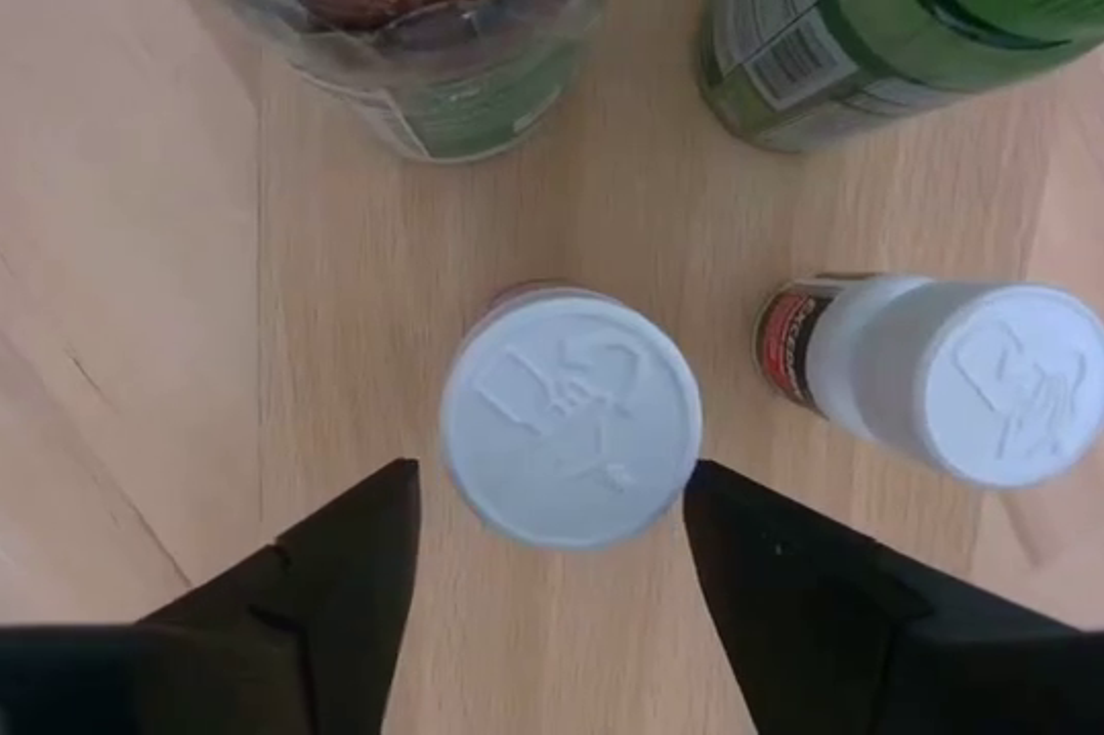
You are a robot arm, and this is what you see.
What's the actual width across the white cap @ <572, 404>?
Answer: Around 3.8cm.
From where this photo was taken, how far away is the white cap @ <572, 404>?
Answer: Around 9.5cm.
Depth estimate for the green-capped bottle, please.
Answer: Around 11.4cm.
